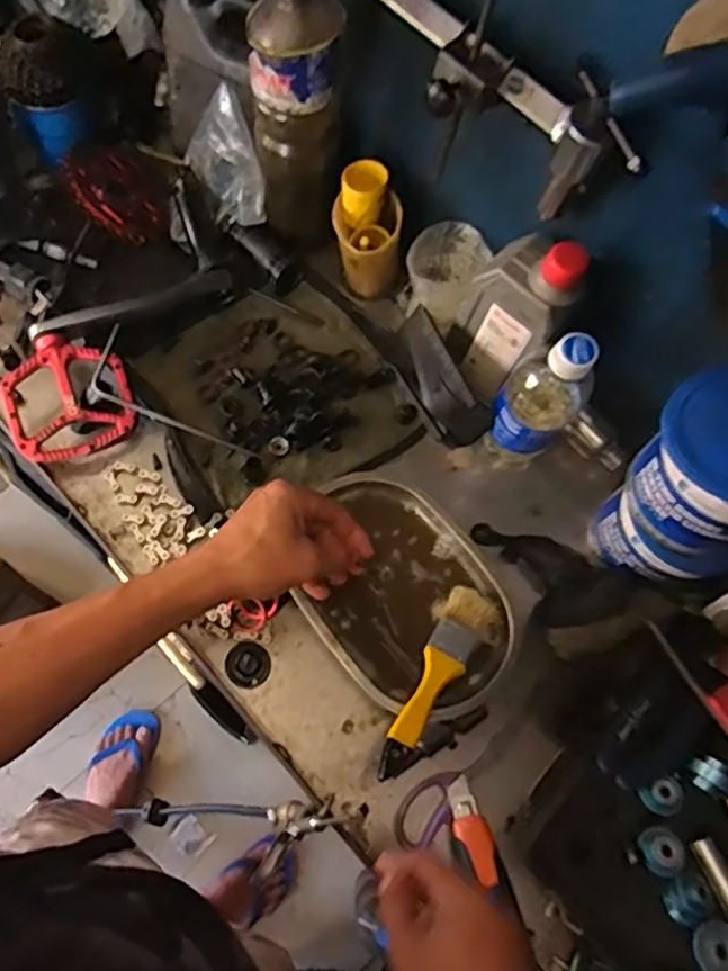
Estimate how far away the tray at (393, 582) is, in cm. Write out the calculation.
Opposite edges: (326, 488), (487, 696)
Real span parallel to the image plane ≈ 22.9 cm
Span in the image = sqrt((487 - 326)^2 + (696 - 488)^2) = 263 px
Focal length ≈ 700 px
Depth = focal length * real span / span in the image = 700 * 22.9 / 263 = 61.0 cm
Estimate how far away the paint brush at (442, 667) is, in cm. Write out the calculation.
Opposite edges: (496, 604), (377, 772)
Real span parallel to the image plane ≈ 16.6 cm
Span in the image = sqrt((496 - 377)^2 + (772 - 604)^2) = 206 px
Depth = focal length * real span / span in the image = 700 * 16.6 / 206 = 56.4 cm
